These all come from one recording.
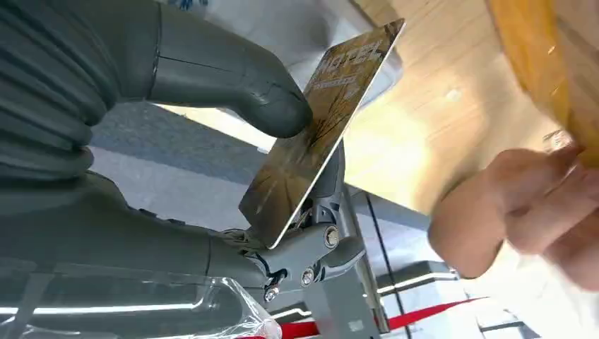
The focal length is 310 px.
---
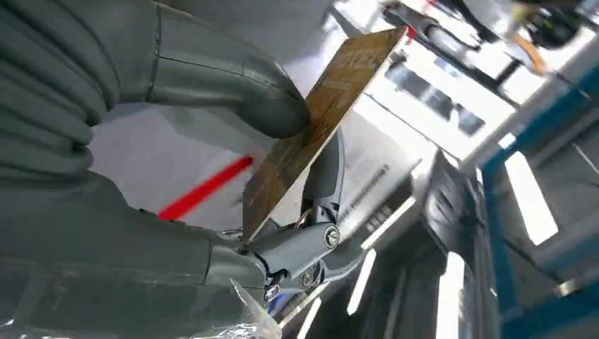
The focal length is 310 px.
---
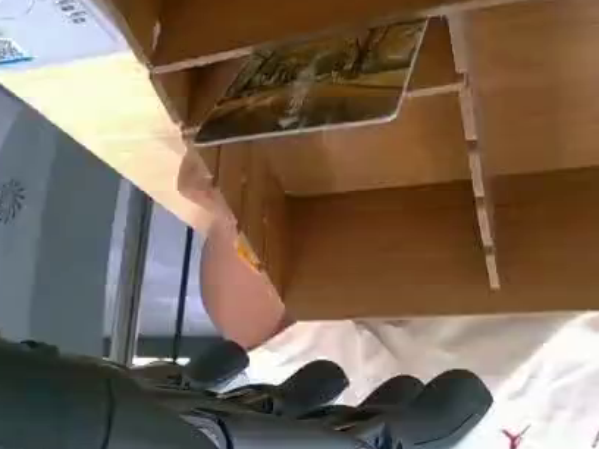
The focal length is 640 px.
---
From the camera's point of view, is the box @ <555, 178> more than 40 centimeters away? No.
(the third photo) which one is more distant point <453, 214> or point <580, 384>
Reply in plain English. Point <580, 384> is more distant.
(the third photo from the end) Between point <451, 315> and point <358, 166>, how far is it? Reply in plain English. The distance is about 505.8 centimeters.
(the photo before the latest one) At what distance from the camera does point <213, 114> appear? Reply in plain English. 111.4 centimeters or so.
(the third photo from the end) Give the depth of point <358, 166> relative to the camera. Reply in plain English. Somewhere near 32.4 centimeters.
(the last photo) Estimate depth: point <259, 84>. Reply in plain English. Roughly 17.6 centimeters from the viewpoint.
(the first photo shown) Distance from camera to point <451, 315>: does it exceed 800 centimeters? No.
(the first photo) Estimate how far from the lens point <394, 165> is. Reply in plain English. I'd say 34.0 centimeters.
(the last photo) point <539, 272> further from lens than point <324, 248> No.
